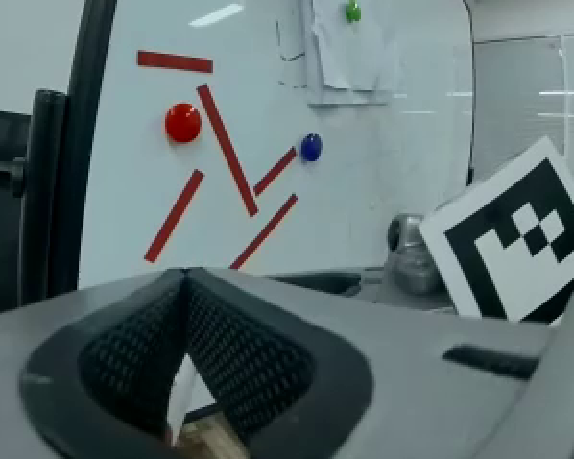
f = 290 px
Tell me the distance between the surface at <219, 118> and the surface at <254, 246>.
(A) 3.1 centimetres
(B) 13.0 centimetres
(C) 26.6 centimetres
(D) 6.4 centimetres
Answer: (B) 13.0 centimetres
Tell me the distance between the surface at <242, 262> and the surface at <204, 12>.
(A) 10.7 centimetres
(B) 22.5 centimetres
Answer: (B) 22.5 centimetres
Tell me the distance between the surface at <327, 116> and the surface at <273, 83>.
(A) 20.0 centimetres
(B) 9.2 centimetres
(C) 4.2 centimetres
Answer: (B) 9.2 centimetres
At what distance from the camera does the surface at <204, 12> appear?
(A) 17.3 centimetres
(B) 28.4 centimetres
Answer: (A) 17.3 centimetres
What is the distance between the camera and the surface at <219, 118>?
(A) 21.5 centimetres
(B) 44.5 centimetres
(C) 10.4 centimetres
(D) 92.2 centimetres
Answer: (A) 21.5 centimetres
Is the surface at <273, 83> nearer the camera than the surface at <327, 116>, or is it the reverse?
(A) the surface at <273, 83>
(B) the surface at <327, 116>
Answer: (A) the surface at <273, 83>
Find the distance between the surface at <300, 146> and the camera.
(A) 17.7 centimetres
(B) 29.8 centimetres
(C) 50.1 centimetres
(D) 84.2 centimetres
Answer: (B) 29.8 centimetres
